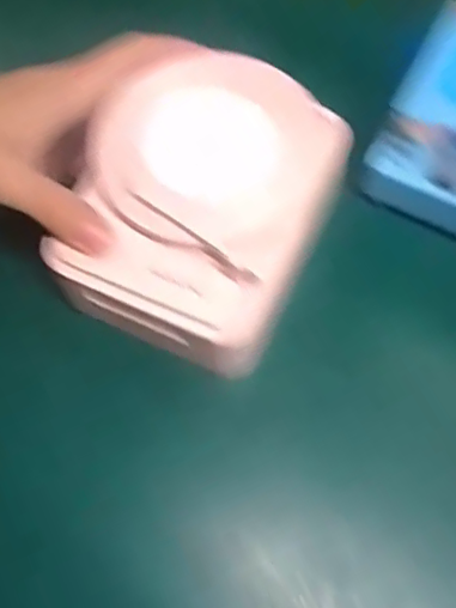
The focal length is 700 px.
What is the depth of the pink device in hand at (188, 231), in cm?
32.0
